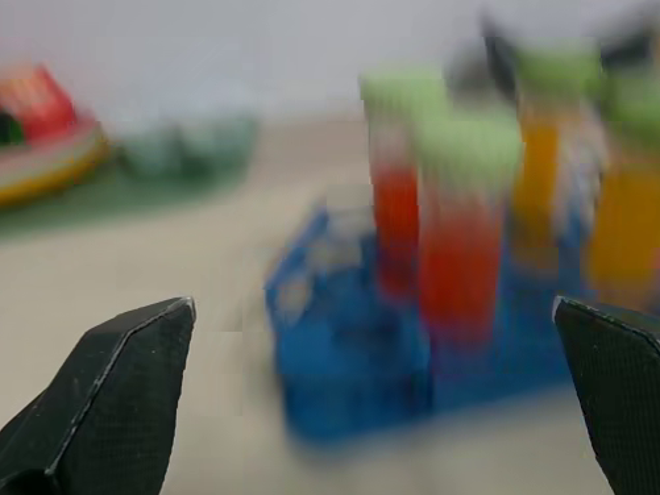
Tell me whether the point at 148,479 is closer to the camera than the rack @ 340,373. Yes.
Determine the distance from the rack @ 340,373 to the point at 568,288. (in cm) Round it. About 10 cm.
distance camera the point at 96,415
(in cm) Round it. About 6 cm.
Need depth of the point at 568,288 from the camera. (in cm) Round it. About 21 cm.
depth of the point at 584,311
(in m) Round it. About 0.09 m.
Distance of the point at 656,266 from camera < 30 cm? Yes.
